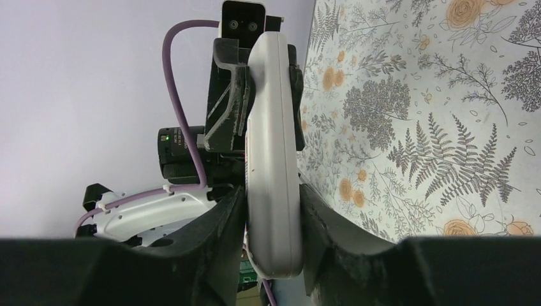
Q: Distance, the surface at (x=244, y=59) to the surface at (x=189, y=236)?
A: 189 mm
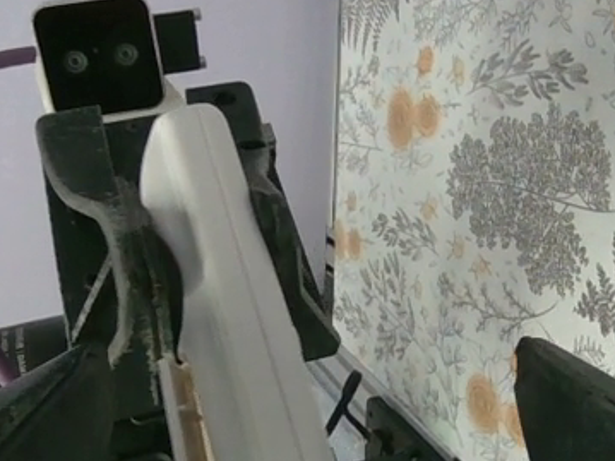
Q: Distance, the surface at (x=108, y=81) to the surface at (x=459, y=388)?
A: 340 mm
